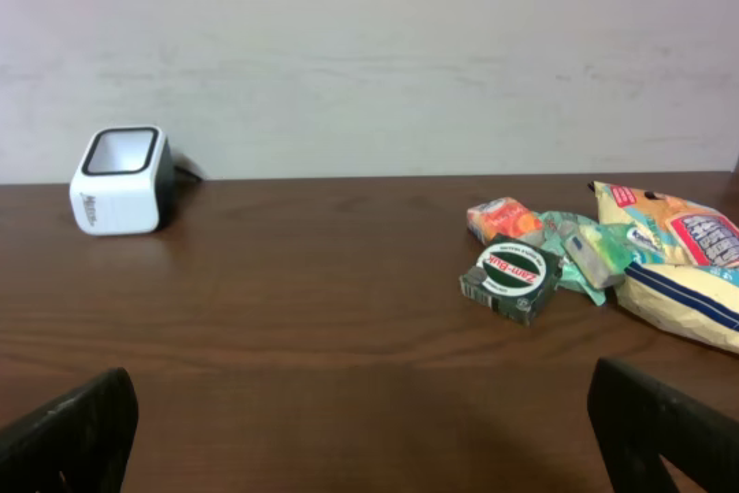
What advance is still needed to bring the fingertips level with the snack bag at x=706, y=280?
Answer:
about 21.0 cm
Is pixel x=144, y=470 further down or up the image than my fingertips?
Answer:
down
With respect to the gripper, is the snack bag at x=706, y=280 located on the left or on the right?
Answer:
right
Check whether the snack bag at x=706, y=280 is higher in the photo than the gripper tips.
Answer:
yes
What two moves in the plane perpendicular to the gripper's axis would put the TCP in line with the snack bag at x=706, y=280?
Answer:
right: 25.5 cm / down: 8.5 cm
